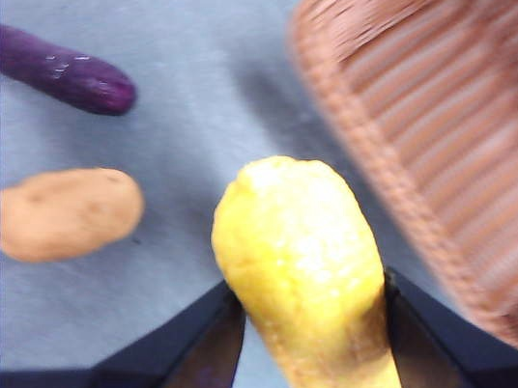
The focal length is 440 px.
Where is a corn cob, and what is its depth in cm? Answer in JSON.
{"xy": [300, 262], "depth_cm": 12.1}
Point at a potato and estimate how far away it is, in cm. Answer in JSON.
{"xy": [70, 213], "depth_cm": 28.2}
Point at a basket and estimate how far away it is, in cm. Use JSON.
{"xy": [463, 184], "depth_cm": 39.2}
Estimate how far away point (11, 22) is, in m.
0.386
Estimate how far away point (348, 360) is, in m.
0.138
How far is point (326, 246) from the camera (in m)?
0.125
